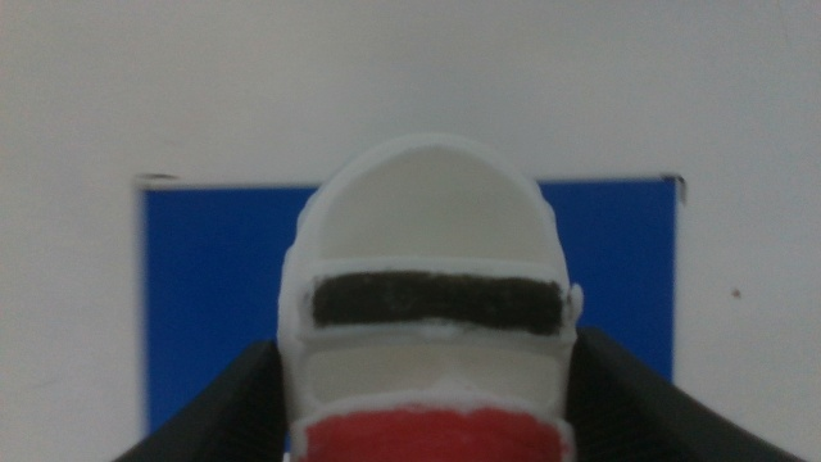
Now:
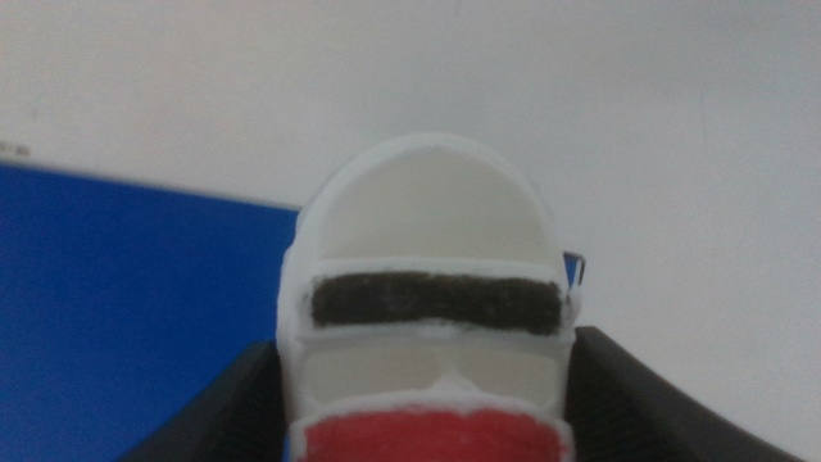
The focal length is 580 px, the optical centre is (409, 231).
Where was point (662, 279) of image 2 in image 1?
[774, 185]
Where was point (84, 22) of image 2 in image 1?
[186, 55]
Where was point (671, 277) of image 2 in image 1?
[783, 182]
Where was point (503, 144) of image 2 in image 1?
[588, 84]
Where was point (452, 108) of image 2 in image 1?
[531, 60]
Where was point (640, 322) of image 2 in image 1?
[758, 233]
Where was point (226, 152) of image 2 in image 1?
[331, 146]
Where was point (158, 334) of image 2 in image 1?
hidden
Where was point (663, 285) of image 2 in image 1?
[776, 192]
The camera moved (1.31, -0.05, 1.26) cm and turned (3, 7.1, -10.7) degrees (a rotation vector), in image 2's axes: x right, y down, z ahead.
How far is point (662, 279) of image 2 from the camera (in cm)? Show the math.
Same point in image 1: (774, 185)
Lens distortion: small
Corrected for the turn = (774, 185) rotated by (-3, -7.1, 10.7) degrees = (680, 275)
Shift in x = 680 - 662 = 18 px
Pixels from centre = 680 - 409 = 271 px
Depth = (focal length * move right - pixels from centre * move ahead) / shift = (580 * 1.31 - 271 * 1.26) / 18 = (759.8 - 341.46) / 18 = 418.34 / 18 = 23.2 cm
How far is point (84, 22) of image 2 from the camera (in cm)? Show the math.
Same point in image 1: (186, 55)
Lens distortion: small
Corrected for the turn = (186, 55) rotated by (-3, -7.1, 10.7) degrees = (140, 33)
Shift in x = 140 - 84 = 56 px
Pixels from centre = 140 - 409 = -269 px
Depth = (focal length * move right - pixels from centre * move ahead) / shift = (580 * 1.31 - (-269) * 1.26) / 56 = (759.8 - (-338.94)) / 56 = 1098.74 / 56 = 19.6 cm
